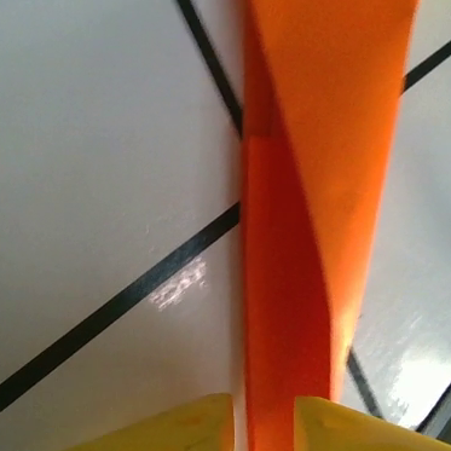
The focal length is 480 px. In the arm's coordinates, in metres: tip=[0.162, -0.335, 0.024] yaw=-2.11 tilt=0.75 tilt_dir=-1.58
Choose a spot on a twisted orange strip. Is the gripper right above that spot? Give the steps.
Twisted orange strip: pixel (331, 12)
Spot straight below the gripper: (219, 393)
Gap right in the picture ≈ 0.027 m
Gap up in the picture ≈ 0.084 m
Picture right, in the arm's axes = (cos(yaw), sin(yaw)) = (cos(-2.11), sin(-2.11)) = (-0.513, -0.858)
Picture up, in the arm's axes = (-sin(yaw), cos(yaw)) = (0.858, -0.513)
Move = gap right * picture right + gap up * picture up = 0.027 * (-0.513, -0.858) + 0.084 * (0.858, -0.513) = (0.058, -0.066) m
Target = tip + move = (0.162, -0.335) + (0.058, -0.066) = (0.220, -0.401) m
Distance to move = sqrt(0.058^2 + (-0.066)^2) = 0.088 m
Lined up (within 0.02 m)? 0.088 >= 0.02, so no
